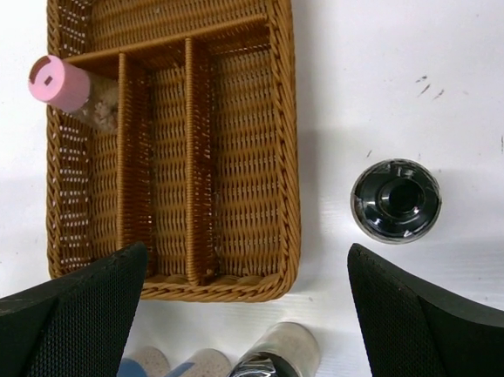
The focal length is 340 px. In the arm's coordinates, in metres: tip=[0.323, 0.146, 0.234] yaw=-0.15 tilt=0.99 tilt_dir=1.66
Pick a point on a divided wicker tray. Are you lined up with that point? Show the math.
Divided wicker tray: at (235, 288)
Spot straight below the gripper: (327, 239)
Offset right in the picture ≈ -0.075 m
Offset up in the picture ≈ -0.045 m
Picture right, in the arm's axes = (cos(yaw), sin(yaw)) = (cos(-0.15), sin(-0.15)) = (0.989, -0.149)
Picture up, in the arm's axes = (-sin(yaw), cos(yaw)) = (0.149, 0.989)
Move = offset right × picture right + offset up × picture up = -0.075 × (0.989, -0.149) + (-0.045) × (0.149, 0.989) = (-0.081, -0.033) m
Target = tip + move = (0.323, 0.146) + (-0.081, -0.033) = (0.242, 0.113) m
Length of the move = √((-0.081)² + (-0.033)²) = 0.087 m
Lined up (within 0.02 m)? 0.087 ≥ 0.02, so no
